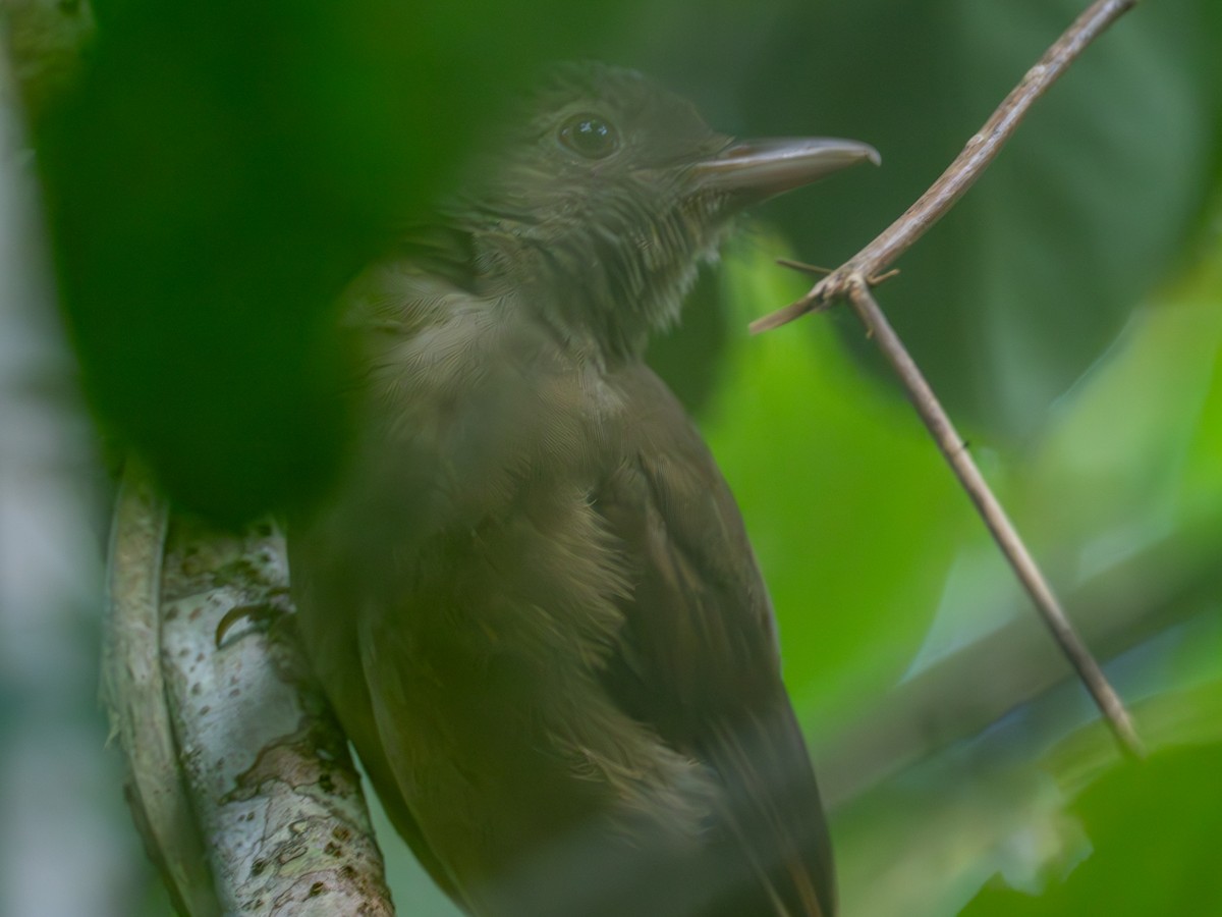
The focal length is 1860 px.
pixel x=880, y=781 distance from lens: 0.201 metres
pixel x=123, y=420 vs the thin bare twig near x=991, y=513 closest: pixel x=123, y=420
depth at pixel x=608, y=502: 0.372 metres
pixel x=501, y=304 depth from viewpoint: 0.358 metres
the thin bare twig near x=991, y=513 → pixel x=880, y=781 length: 0.067 metres
pixel x=501, y=304 ↔ pixel x=608, y=502 distance: 0.046 metres
